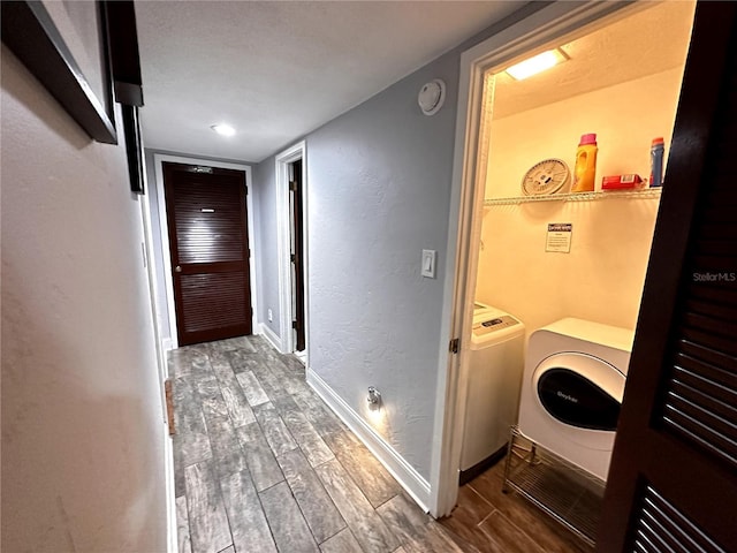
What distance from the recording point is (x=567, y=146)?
1.77 metres

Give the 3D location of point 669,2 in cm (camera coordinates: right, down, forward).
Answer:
(101, -92, 102)

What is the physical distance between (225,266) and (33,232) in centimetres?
351

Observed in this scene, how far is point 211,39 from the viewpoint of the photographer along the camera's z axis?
3.96 ft

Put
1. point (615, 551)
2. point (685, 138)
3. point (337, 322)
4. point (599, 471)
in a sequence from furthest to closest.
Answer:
point (337, 322) > point (599, 471) > point (615, 551) > point (685, 138)

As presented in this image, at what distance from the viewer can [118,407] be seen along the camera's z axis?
614 mm

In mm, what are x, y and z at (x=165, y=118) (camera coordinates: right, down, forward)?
(-1404, -1094, 2096)

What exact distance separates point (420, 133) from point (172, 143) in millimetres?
2494

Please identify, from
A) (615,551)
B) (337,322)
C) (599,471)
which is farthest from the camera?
(337,322)

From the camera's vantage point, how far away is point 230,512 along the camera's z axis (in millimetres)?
1531

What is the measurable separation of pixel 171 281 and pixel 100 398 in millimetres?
3230

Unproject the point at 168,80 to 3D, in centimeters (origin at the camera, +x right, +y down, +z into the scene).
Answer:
(-101, -100, 154)

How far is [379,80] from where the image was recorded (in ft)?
4.96

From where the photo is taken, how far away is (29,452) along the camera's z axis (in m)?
0.26

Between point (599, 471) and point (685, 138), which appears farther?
point (599, 471)

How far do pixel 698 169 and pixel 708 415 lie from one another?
20.6 inches

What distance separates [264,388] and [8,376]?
8.74ft

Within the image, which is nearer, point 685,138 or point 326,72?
point 685,138

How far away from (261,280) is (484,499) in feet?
10.3

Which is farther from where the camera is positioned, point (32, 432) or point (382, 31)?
point (382, 31)

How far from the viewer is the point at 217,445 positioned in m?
1.98

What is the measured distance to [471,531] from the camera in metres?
1.48

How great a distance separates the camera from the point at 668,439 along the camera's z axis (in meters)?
0.72
